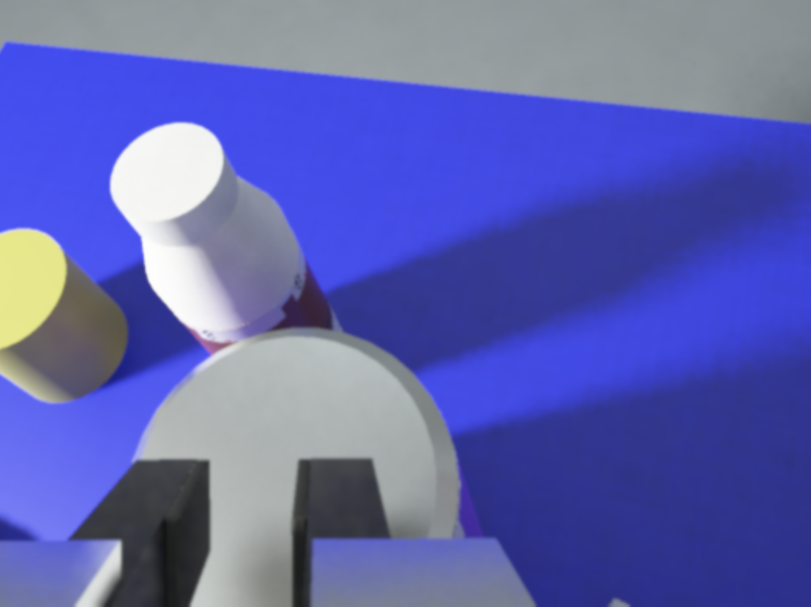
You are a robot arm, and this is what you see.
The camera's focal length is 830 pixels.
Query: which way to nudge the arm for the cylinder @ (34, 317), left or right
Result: Left
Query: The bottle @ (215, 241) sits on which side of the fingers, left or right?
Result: Left
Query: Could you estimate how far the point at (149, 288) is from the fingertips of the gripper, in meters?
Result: 0.206 m
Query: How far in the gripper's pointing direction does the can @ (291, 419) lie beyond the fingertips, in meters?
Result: 0.034 m
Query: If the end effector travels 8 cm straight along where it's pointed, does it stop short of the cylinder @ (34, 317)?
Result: Yes
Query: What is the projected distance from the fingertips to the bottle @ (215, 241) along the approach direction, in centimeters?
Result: 6.9 cm
